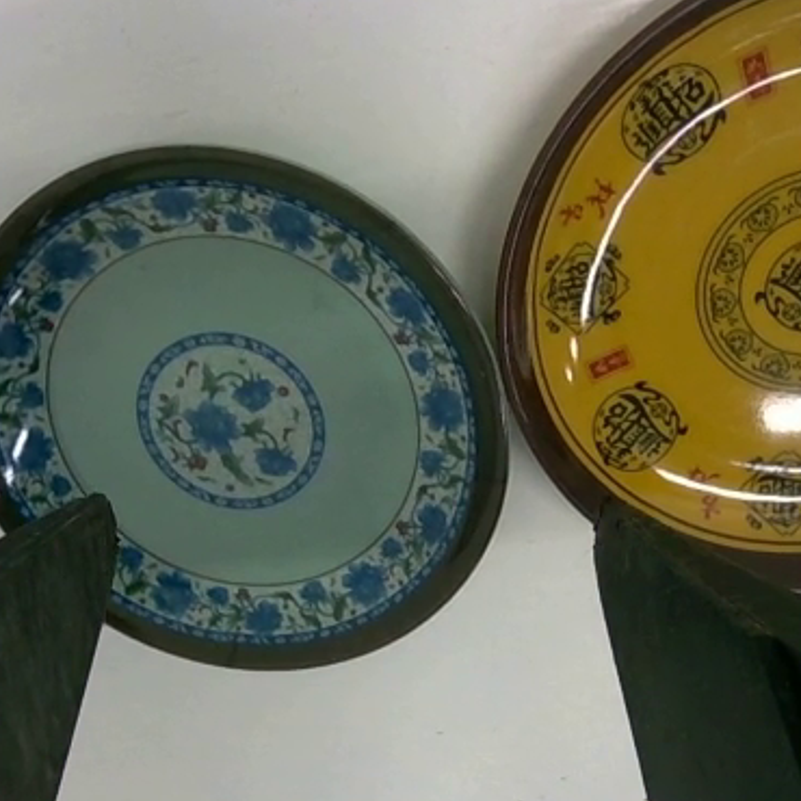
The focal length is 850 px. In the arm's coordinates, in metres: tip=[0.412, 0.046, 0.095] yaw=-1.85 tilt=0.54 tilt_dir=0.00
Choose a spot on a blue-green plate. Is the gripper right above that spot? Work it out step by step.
Blue-green plate: at (232, 403)
Where the gripper would land: (411, 382)
Gap right in the image ≈ -0.049 m
Gap up in the image ≈ -0.009 m
Image right, in the arm's axes = (cos(yaw), sin(yaw)) = (cos(-1.85), sin(-1.85)) = (-0.276, -0.961)
Image up, in the arm's axes = (-sin(yaw), cos(yaw)) = (0.961, -0.276)
Move = gap right * image right + gap up * image up = -0.049 * (-0.276, -0.961) + (-0.009) * (0.961, -0.276) = (0.005, 0.050) m
New position = tip + move = (0.412, 0.046) + (0.005, 0.050) = (0.417, 0.096) m
Distance to move = sqrt(0.005^2 + 0.050^2) = 0.050 m
Lined up (within 0.02 m)? 0.050 >= 0.02, so no
